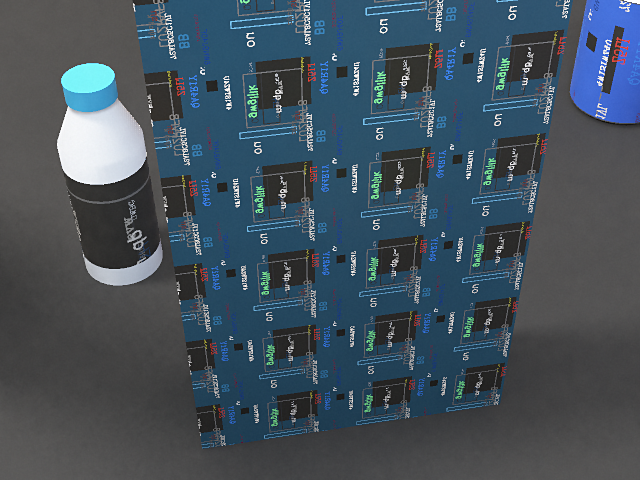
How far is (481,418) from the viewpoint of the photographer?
56.9 cm

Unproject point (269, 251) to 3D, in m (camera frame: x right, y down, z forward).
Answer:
(-0.023, 0.005, 0.462)

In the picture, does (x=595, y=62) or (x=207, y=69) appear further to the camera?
(x=595, y=62)

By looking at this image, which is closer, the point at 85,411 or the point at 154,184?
the point at 85,411

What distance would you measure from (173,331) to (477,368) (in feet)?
0.627

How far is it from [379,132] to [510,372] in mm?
226

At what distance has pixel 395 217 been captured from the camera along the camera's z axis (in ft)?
1.512

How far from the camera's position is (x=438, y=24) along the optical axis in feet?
1.294

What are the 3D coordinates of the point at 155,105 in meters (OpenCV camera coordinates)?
(-0.065, -0.053, 0.397)

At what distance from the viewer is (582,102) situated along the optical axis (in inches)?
30.39

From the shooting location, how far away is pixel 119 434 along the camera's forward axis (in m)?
0.563

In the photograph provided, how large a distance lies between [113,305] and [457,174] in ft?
0.911

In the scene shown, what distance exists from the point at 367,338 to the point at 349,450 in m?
0.077

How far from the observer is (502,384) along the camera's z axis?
0.562 meters

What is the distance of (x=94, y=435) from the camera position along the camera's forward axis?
563mm

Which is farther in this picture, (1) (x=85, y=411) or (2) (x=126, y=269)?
(2) (x=126, y=269)

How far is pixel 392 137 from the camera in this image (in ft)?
1.407
